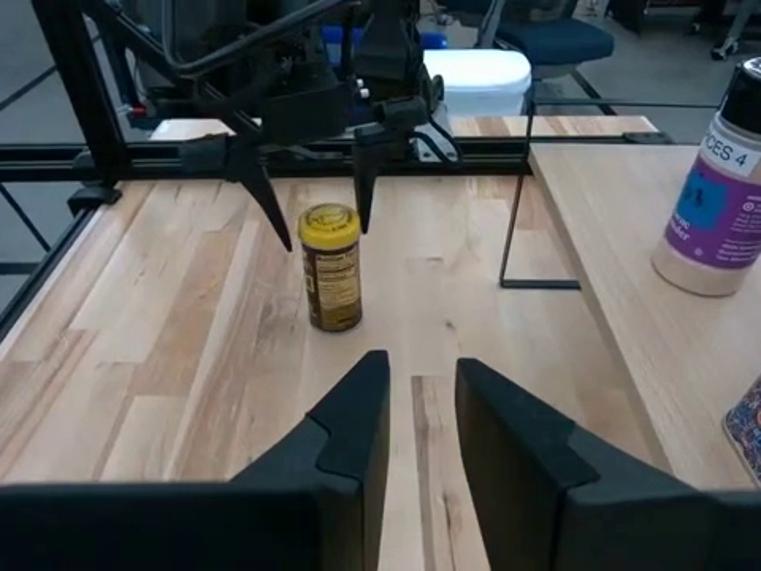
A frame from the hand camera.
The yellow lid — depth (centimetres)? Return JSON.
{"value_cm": 39.6}

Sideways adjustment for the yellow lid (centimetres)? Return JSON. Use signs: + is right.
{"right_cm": -4.6}

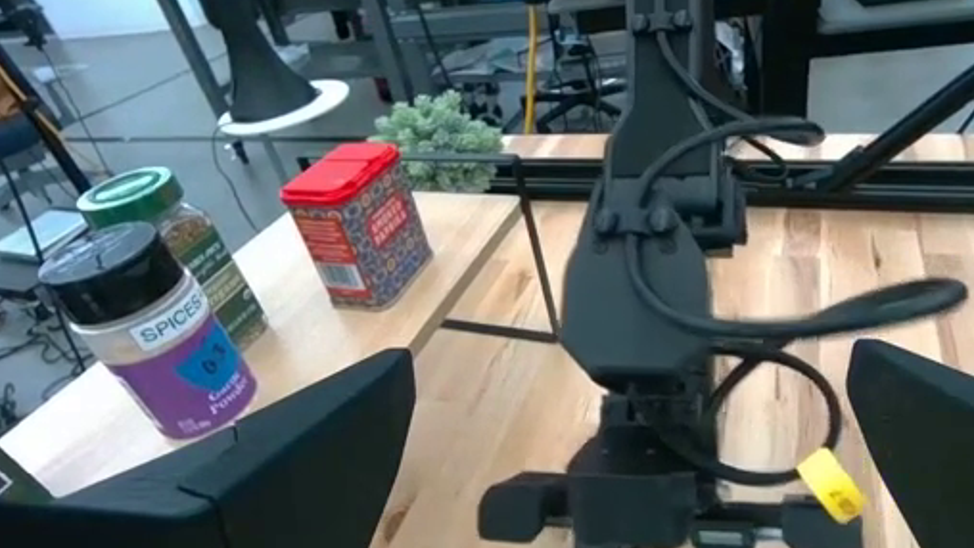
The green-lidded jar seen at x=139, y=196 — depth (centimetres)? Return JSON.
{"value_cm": 30.3}

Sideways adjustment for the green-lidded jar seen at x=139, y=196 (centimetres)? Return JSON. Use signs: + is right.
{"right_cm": -22.7}

